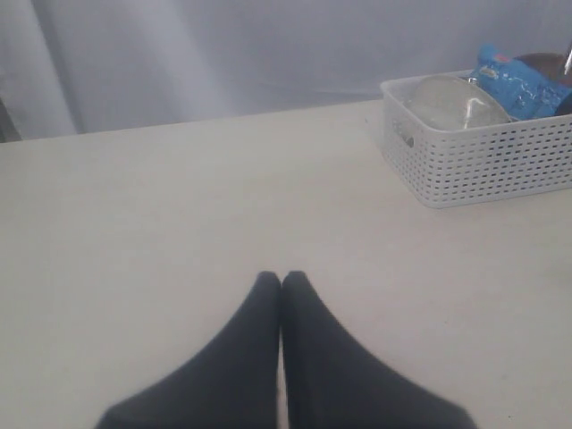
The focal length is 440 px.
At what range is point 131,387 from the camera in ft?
1.072

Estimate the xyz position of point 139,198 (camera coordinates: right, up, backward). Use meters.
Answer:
(-0.176, -0.005, -0.537)

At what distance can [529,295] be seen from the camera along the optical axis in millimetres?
376

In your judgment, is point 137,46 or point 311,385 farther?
point 137,46

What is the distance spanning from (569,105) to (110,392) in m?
0.495

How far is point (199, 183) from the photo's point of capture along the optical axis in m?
0.558

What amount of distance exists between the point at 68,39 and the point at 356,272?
1.717 ft

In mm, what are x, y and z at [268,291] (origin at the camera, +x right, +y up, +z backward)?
(-4, -22, -101)

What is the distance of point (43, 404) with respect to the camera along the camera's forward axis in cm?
32.0

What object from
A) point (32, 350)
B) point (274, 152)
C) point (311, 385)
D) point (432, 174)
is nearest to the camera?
point (311, 385)

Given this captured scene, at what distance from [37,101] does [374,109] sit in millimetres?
522

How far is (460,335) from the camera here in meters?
0.347

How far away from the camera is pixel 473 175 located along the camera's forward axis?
17.90 inches

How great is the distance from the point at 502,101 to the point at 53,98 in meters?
0.617

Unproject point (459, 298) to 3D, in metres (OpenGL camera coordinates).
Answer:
(0.149, -0.089, -0.377)

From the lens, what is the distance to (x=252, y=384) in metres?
0.066

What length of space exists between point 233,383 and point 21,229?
0.523 meters

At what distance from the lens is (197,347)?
0.352 m

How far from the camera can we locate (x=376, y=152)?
597 millimetres

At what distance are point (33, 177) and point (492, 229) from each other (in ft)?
1.873

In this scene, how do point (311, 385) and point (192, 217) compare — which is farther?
point (192, 217)

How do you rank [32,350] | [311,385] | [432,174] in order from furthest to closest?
[432,174] → [32,350] → [311,385]
